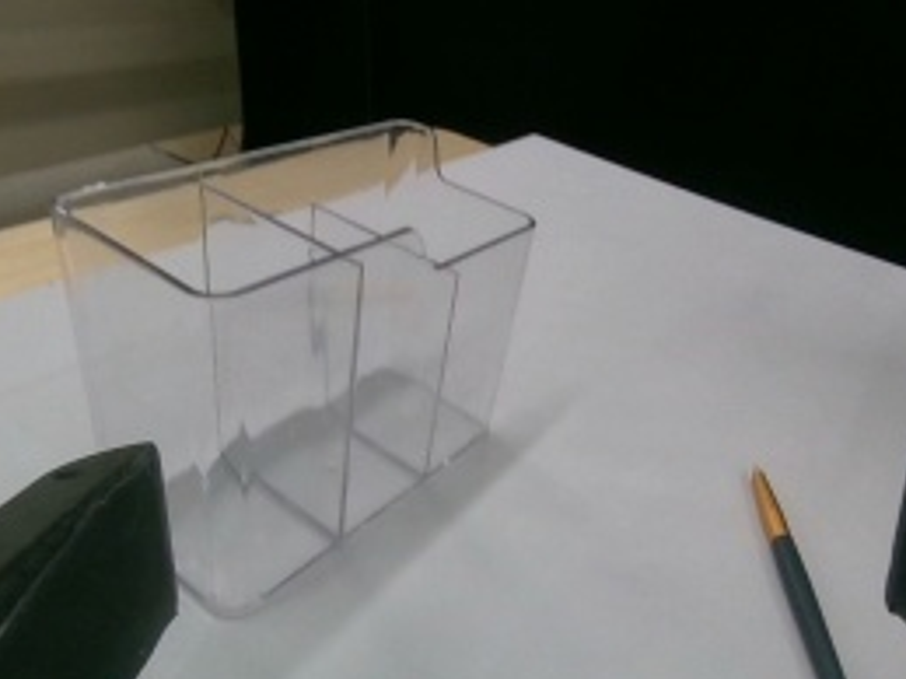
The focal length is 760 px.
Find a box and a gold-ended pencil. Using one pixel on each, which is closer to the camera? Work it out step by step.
Box: at (292, 369), depth ≈ 17.5 cm
Gold-ended pencil: at (820, 638), depth ≈ 22.4 cm
Comparison: 17.5 < 22.4
Closer: box
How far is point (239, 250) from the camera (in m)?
0.217
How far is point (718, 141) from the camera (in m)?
0.920
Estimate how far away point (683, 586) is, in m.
0.242
